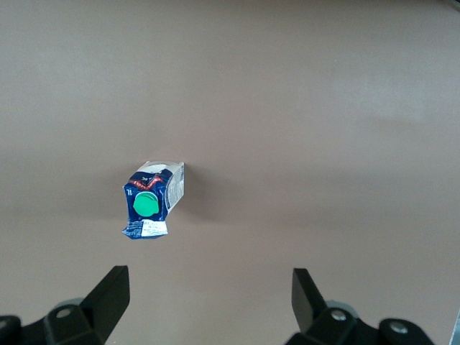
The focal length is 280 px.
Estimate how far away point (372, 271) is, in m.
0.634
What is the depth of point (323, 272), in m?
0.629
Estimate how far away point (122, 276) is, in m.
0.141
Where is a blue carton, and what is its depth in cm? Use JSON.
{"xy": [154, 190], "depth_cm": 38.9}
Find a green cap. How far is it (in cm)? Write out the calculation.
Position in the image: (146, 201)
Edges: (133, 204), (157, 204)
Span in the image = 157 - 133 = 24 px
Physical span ≈ 3.4 cm
Depth = focal length · physical span / span in the image = 280 · 3.4 / 24 = 39.7 cm
